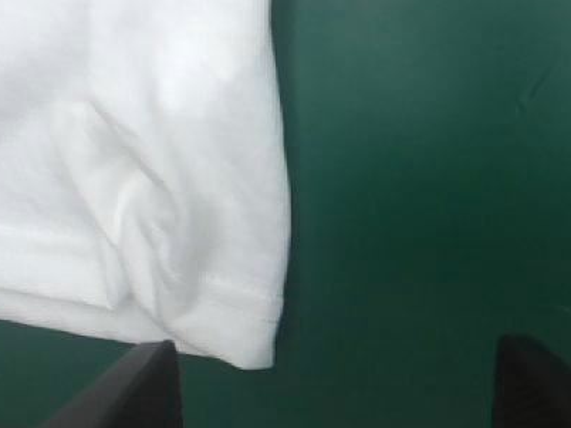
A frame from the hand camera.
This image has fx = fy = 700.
does the spot at x=81, y=97 exceed 30 cm in distance from the camera
Answer yes or no. Answer: No.
Along the viewing direction, how far away is the spot at x=306, y=86 in centimeters? Roughly is fine. Answer: Around 17 cm.
Let me know the depth of the spot at x=230, y=323. Use centimeters. Roughly is fine. Answer: Around 18 cm.
What distance separates the spot at x=13, y=171 from the camera in centimeters? Roughly is fine. Answer: Around 19 cm.
Looking at this photo, what's the depth of the spot at x=426, y=74 in centimeters? Roughly is fine. Answer: Around 16 cm.
